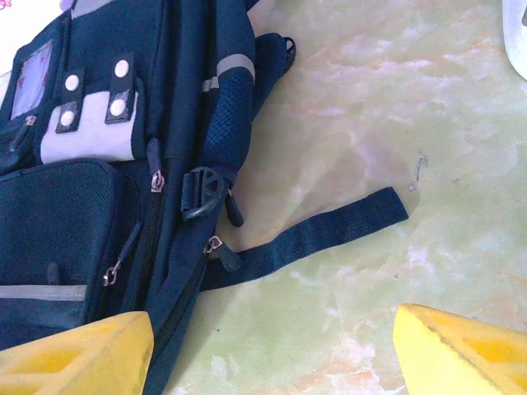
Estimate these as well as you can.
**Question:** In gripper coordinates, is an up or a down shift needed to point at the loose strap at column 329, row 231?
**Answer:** Down.

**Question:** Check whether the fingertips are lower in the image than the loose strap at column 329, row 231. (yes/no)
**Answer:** Yes.

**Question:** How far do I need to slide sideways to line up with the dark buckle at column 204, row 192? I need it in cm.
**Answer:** 4.1 cm to the left.

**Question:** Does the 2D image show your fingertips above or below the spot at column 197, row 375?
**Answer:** Above.

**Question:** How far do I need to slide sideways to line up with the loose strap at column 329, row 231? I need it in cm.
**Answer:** 4.2 cm to the right.

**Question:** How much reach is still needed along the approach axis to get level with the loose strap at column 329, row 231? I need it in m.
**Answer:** Approx. 0.121 m.

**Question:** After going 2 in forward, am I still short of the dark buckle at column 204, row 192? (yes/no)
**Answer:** Yes

